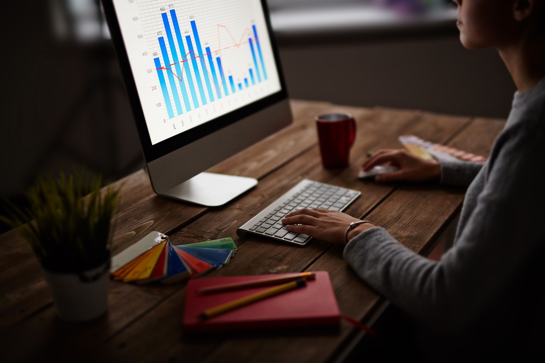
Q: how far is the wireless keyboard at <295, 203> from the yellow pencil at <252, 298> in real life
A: 30.7 centimeters
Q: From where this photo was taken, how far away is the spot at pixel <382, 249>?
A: 97.3 centimeters
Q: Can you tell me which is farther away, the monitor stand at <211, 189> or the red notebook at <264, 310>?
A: the monitor stand
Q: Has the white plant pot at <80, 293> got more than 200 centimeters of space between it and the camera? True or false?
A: false
